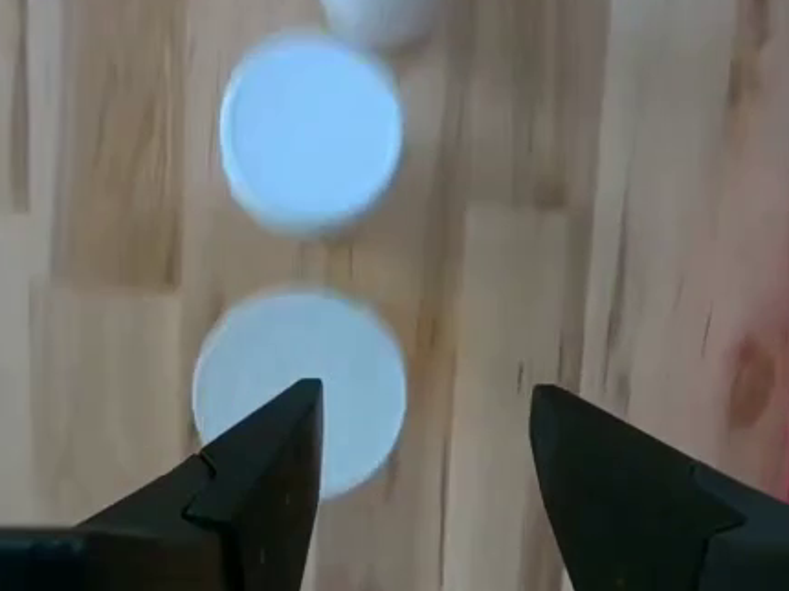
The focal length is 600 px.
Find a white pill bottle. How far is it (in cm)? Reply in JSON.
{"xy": [384, 10], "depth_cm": 15.4}
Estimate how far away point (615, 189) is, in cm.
19.8
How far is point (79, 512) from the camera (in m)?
0.187
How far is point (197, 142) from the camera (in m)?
0.179
